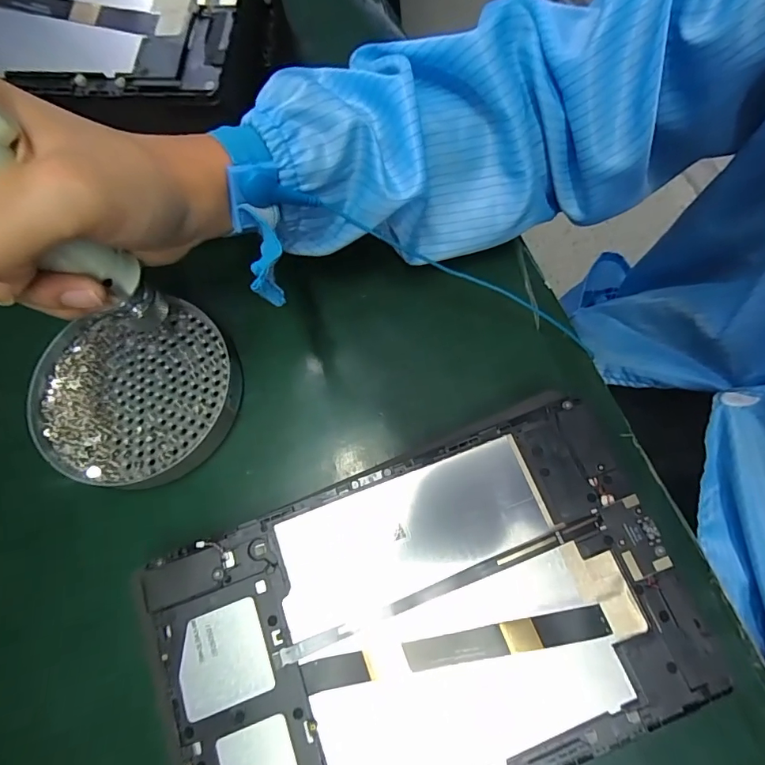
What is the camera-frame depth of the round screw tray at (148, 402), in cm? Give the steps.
Opposite edges: (27, 393), (243, 393)
True size parallel to the image plane ≈ 12.9 cm
Size in pixels = 243 - 27 = 216 px
Focal length ≈ 460 px
Distance = focal length * true size / size in pixels = 460 * 12.9 / 216 = 27.5 cm
